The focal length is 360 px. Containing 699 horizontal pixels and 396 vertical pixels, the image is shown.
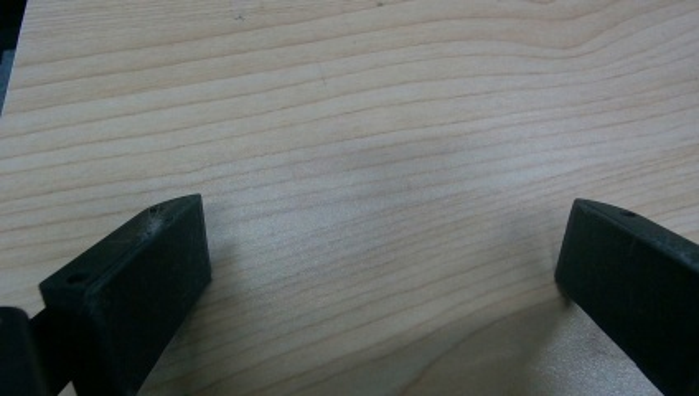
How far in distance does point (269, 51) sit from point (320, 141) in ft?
0.15

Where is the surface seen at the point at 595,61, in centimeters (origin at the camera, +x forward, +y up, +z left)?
(13.5, 5.2, -9.4)

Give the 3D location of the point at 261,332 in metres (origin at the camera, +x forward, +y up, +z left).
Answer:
(0.096, -0.036, 0.024)

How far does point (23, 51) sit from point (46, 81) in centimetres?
2.0

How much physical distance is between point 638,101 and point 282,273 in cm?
13.7

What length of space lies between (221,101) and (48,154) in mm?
59

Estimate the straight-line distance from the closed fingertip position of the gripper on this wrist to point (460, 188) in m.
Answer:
0.03

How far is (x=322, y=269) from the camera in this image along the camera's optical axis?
103 mm

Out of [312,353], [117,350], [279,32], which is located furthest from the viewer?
[279,32]

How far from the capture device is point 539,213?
110mm

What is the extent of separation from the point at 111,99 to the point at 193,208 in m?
0.08

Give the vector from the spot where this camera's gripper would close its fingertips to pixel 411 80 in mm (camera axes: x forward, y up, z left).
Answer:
(18, 51, -13)

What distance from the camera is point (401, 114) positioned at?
12.5 centimetres

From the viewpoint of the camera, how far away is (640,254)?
6.1 centimetres

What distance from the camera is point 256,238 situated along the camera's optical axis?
10.7 cm

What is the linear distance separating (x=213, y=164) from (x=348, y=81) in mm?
56

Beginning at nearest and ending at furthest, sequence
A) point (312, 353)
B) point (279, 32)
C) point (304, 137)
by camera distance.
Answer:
point (312, 353)
point (304, 137)
point (279, 32)

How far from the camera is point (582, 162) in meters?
0.12

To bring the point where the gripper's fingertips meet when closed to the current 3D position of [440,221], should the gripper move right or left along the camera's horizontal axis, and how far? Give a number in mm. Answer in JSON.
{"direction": "right", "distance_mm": 18}

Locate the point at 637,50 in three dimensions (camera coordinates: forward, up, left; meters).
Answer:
(0.137, 0.057, -0.111)

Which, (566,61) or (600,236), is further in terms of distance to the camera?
(566,61)

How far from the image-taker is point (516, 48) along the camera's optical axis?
0.452 ft

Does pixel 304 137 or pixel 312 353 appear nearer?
pixel 312 353

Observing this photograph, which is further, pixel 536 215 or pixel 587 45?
pixel 587 45

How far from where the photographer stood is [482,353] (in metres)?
0.09

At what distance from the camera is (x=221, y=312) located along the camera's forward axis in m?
0.10

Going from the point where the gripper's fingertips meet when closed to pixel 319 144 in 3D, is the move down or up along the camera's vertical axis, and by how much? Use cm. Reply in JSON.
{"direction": "up", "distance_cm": 2.6}
